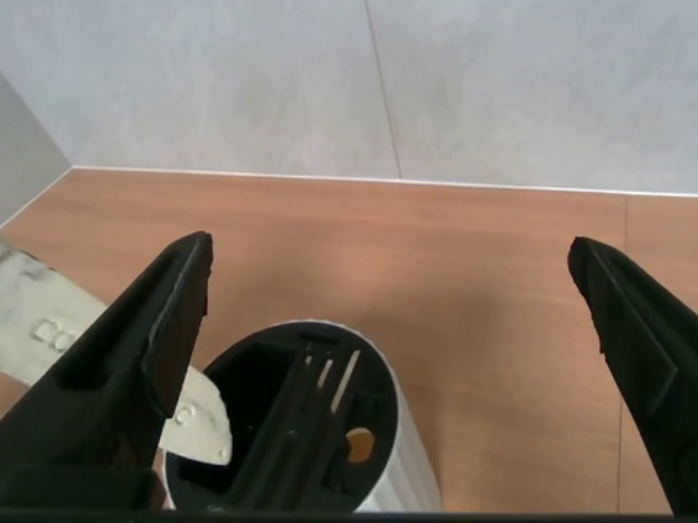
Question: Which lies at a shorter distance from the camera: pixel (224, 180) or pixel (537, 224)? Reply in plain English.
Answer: Pixel (537, 224) is nearer.

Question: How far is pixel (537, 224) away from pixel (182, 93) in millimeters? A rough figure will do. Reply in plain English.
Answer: Around 594mm, point to point.

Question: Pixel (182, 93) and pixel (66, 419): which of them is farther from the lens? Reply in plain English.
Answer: Pixel (182, 93) is the more distant one.

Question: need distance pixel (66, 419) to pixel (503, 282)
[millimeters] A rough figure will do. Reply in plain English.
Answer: Best guess: 563mm.

